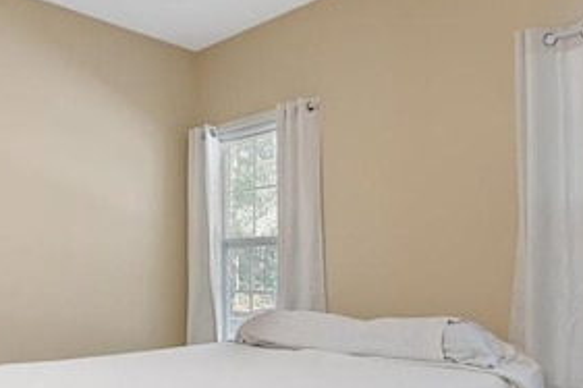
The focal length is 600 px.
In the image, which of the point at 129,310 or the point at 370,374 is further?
the point at 129,310

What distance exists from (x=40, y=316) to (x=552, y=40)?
2875mm

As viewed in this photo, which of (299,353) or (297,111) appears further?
(297,111)

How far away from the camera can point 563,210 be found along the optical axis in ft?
8.60

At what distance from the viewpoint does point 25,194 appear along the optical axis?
329 cm

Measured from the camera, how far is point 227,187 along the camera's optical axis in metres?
4.15

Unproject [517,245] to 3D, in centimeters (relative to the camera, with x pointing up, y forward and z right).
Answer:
(-24, 277, 96)

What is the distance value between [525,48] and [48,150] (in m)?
2.50

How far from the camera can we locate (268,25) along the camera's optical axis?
3956 millimetres

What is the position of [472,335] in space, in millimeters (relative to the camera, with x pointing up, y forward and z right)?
(-576, 2488, 707)

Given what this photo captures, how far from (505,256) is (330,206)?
1.01 m

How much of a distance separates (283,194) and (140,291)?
1.14 metres

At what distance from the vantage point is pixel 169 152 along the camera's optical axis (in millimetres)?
4156

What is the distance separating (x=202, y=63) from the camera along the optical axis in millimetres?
4397

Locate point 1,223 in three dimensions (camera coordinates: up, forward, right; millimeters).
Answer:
(-158, 3160, -1612)

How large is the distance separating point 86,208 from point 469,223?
7.13ft

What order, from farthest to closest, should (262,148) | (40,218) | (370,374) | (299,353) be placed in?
(262,148) > (40,218) > (299,353) > (370,374)

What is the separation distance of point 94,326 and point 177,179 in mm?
1194

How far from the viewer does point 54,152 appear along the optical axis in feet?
11.4

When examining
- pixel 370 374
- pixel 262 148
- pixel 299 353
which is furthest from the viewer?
pixel 262 148

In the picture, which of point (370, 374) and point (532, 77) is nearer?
point (370, 374)

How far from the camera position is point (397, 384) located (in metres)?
2.03

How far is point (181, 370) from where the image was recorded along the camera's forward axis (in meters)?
2.30
